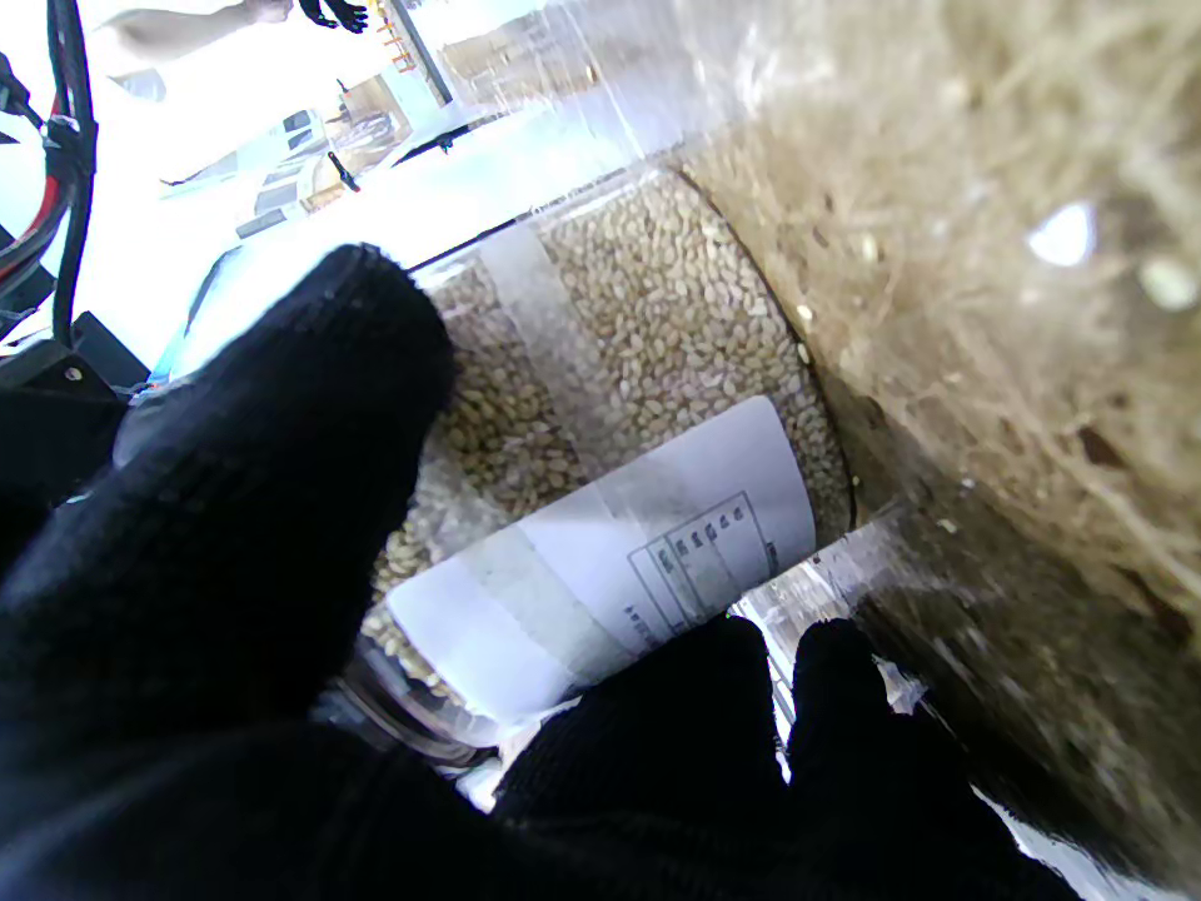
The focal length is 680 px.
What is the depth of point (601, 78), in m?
0.135
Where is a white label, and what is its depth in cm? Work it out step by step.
Location: (534, 615)
Edge pixels: (436, 668), (796, 468)
Apparent span = sqrt((796 - 436)^2 + (668 - 468)^2) = 412 px
True span: about 6.0 cm
Depth = focal length * true span / apparent span = 680 * 6.0 / 412 = 9.9 cm
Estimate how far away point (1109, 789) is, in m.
0.081
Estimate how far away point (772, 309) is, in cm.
9.9
